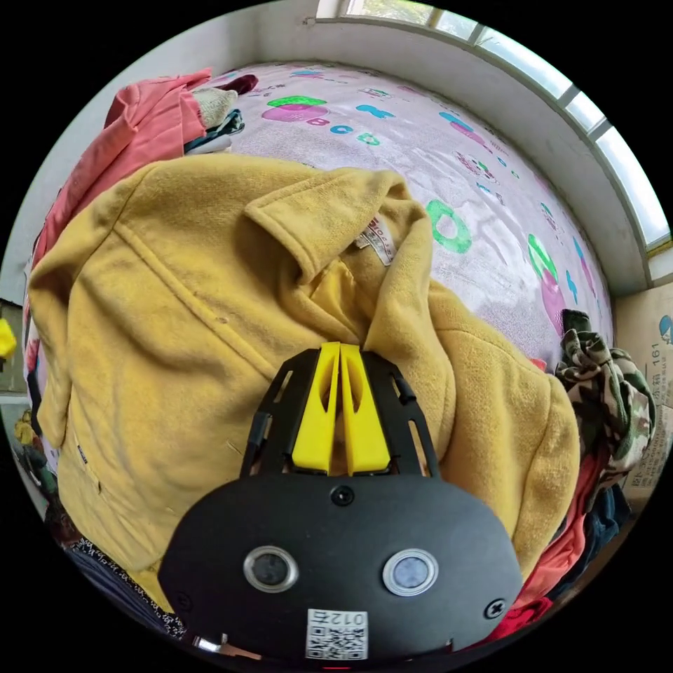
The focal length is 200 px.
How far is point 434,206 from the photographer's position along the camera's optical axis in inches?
9.66

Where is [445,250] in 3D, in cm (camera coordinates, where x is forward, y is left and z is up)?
(23.5, -15.2, 12.9)

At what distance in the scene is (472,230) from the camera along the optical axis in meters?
0.25

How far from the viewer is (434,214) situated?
0.24 m

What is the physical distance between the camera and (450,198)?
25.4 centimetres

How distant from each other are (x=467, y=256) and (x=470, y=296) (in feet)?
0.22

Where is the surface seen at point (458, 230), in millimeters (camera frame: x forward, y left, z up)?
(245, -191, 176)

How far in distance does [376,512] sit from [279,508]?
0.085 ft

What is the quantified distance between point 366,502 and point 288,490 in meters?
0.02

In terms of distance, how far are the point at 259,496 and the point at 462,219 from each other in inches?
15.66

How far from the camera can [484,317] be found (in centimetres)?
23.1

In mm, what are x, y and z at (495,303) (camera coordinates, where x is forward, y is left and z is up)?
(236, -238, 59)

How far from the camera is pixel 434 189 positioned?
9.93 inches

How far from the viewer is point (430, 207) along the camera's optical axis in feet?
0.80

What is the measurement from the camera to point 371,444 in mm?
64

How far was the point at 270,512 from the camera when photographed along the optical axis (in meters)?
0.04
